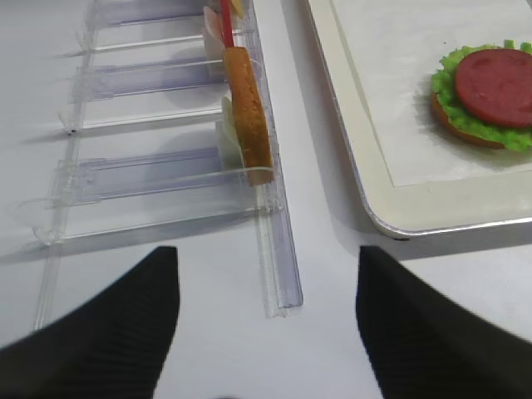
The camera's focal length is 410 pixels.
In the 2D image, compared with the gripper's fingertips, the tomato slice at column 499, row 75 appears higher.
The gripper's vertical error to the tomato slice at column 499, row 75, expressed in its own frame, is 2.7 cm up.
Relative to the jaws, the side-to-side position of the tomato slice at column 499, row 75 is 19.2 cm to the right.
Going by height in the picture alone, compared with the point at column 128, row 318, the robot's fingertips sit higher.
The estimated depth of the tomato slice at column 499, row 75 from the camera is 33.8 cm.
